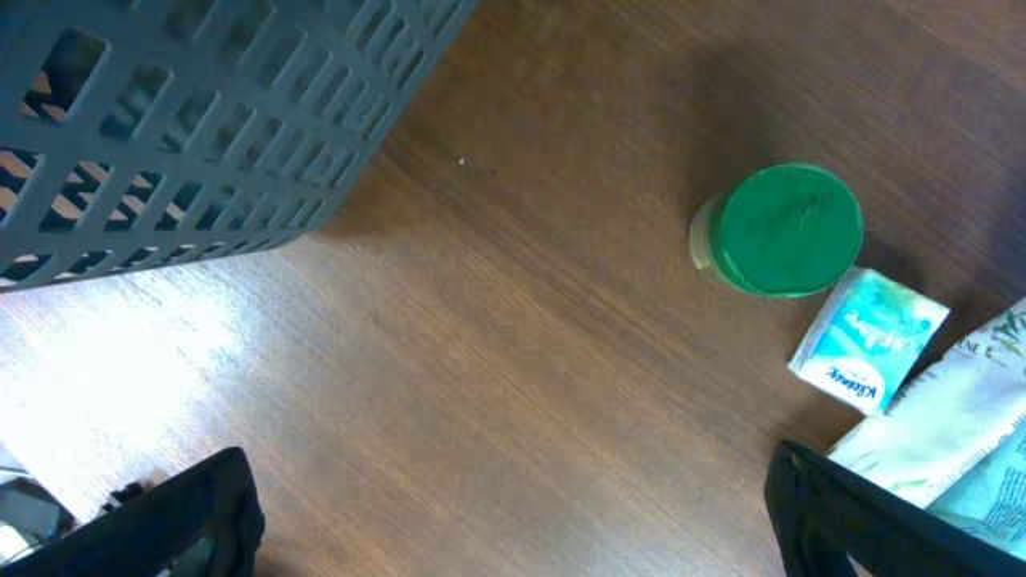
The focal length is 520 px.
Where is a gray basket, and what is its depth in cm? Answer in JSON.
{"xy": [201, 111], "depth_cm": 18.6}
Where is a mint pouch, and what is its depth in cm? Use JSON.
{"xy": [877, 321], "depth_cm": 29.5}
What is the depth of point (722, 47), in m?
0.333
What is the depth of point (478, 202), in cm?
36.0
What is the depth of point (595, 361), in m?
0.352
